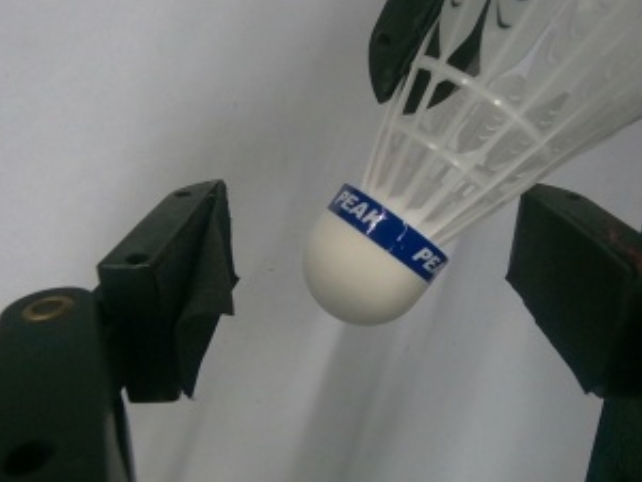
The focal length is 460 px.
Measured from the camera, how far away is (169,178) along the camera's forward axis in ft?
0.57

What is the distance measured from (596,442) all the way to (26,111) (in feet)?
0.91

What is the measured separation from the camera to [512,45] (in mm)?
73

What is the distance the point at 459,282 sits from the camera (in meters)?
0.16

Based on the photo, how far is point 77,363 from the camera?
6.2cm

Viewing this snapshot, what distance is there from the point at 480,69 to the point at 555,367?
0.12m

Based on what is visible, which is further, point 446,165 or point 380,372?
point 380,372

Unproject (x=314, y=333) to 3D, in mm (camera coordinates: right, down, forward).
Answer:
(-2, 32, 162)

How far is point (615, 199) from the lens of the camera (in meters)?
0.17

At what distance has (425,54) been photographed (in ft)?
0.26

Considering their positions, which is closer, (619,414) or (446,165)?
(446,165)

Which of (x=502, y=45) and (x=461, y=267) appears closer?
(x=502, y=45)

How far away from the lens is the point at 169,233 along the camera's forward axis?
3.23 inches

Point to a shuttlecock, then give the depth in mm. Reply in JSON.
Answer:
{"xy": [399, 254], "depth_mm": 82}

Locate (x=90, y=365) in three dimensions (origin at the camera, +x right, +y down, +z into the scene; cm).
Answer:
(-3.0, 1.6, 6.2)

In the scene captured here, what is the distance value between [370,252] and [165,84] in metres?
0.13

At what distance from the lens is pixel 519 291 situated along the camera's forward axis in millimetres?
102

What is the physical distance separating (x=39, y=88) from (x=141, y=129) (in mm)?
43
